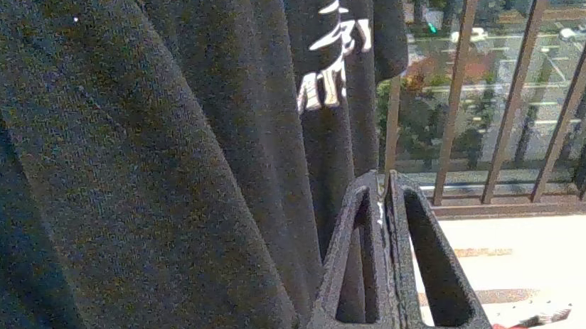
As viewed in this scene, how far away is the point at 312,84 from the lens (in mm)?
310

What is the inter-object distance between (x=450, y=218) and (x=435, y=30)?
19.66 inches

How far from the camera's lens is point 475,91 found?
0.972 meters

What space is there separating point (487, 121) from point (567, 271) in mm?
519

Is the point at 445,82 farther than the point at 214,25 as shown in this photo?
Yes

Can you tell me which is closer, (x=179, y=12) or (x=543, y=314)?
(x=179, y=12)

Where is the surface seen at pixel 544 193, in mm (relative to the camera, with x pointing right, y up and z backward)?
(644, -71, -1139)

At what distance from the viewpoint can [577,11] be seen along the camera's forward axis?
0.849 metres

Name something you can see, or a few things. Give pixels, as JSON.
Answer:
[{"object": "black printed T-shirt", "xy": [134, 157]}]

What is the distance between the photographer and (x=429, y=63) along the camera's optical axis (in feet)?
3.070

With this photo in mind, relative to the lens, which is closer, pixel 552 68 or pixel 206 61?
pixel 206 61

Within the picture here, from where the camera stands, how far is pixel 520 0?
84.0 centimetres

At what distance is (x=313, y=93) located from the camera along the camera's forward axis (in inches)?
12.31

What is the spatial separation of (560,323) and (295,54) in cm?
85.2

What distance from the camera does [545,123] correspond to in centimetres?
102.2

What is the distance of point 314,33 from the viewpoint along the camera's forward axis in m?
0.299

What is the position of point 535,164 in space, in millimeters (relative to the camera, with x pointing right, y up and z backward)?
(595, 3, -1101)

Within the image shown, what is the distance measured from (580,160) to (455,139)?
34.5 cm
